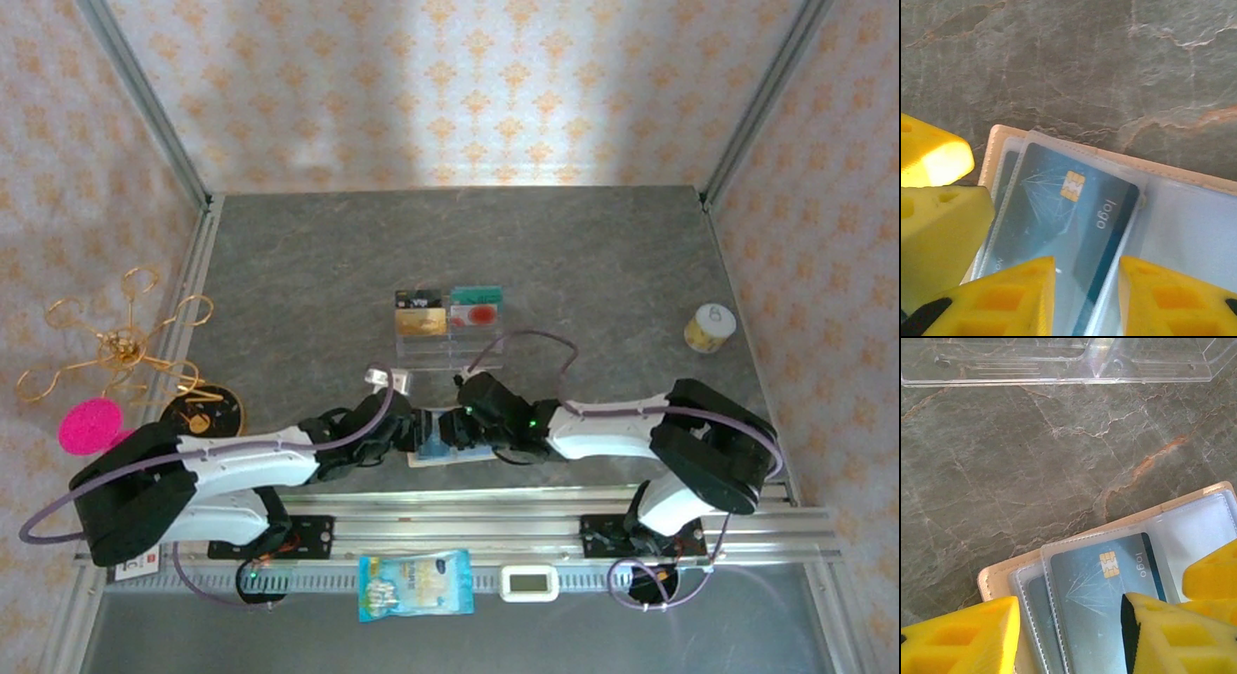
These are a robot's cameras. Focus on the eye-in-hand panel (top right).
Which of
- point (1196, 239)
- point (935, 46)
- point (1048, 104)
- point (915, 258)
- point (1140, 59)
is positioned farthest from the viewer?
point (935, 46)

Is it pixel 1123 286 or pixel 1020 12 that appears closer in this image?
pixel 1123 286

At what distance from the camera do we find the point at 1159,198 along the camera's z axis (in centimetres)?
9.7

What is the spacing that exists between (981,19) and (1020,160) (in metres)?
0.099

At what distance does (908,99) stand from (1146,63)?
0.171 metres

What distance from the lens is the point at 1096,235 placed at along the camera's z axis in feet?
0.345

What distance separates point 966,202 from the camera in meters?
0.085

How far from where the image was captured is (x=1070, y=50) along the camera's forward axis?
0.131m

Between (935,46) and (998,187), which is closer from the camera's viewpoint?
(998,187)

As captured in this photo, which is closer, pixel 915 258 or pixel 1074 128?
pixel 915 258

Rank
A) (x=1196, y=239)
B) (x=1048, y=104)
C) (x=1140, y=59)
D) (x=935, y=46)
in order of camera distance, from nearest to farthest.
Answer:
(x=1196, y=239)
(x=1140, y=59)
(x=1048, y=104)
(x=935, y=46)

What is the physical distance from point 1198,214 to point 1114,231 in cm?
3.0

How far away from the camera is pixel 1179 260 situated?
9.2cm

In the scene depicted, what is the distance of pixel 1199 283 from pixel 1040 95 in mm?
107

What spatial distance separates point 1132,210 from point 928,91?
6.34 inches

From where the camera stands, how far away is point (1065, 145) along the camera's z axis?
11.8 centimetres

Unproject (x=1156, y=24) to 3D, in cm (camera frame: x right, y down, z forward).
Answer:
(3.6, -5.9, 11.0)

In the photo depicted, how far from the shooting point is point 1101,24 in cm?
12.3

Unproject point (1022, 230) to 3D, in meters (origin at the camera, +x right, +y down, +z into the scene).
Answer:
(-0.021, 0.028, 0.124)

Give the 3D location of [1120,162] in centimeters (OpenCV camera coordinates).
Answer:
(2.1, -0.2, 11.2)

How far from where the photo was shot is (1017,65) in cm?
14.8

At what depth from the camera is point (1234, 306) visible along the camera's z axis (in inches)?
2.32

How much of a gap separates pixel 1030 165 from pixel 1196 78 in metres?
0.076
